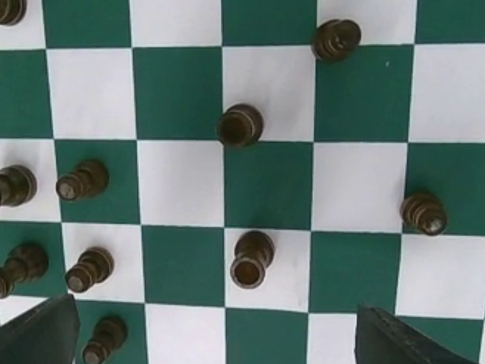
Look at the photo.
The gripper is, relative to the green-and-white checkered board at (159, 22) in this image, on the right.
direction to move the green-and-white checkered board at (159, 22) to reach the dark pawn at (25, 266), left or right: left
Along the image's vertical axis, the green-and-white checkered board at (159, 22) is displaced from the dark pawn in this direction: up.
